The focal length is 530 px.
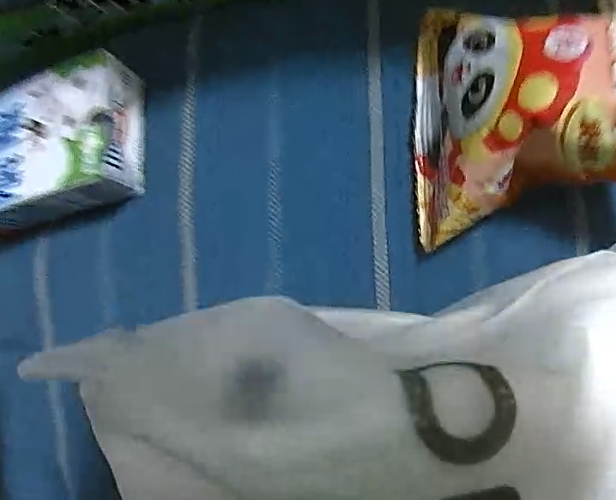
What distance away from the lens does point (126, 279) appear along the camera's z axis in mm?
181

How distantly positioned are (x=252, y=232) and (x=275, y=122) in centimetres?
3.8

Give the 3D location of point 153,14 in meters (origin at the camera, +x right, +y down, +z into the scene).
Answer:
(-0.065, -0.095, 0.190)

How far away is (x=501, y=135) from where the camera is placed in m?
0.138

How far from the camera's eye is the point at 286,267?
16.9 centimetres

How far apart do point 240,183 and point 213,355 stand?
0.112 metres

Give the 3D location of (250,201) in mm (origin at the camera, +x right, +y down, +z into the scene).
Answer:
(-19, -16, 174)

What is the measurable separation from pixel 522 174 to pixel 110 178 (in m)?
0.128

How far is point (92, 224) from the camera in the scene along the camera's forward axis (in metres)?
0.186

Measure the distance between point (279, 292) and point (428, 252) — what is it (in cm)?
4.9

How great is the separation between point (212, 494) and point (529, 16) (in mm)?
177

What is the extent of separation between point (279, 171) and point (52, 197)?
0.079m

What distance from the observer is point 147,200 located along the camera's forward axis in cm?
18.2

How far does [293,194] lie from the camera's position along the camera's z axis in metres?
0.171

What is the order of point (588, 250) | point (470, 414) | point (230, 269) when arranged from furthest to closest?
point (230, 269) > point (588, 250) > point (470, 414)

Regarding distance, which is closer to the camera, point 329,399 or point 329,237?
point 329,399

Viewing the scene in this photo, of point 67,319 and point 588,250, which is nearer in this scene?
point 588,250

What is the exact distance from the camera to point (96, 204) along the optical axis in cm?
18.5

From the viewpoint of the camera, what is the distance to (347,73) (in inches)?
6.80

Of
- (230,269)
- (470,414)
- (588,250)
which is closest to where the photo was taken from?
(470,414)

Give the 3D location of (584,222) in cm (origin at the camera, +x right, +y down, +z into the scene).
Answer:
(8.6, -1.1, 15.2)

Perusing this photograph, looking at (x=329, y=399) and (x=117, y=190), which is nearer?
(x=329, y=399)

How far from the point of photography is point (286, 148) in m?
0.174
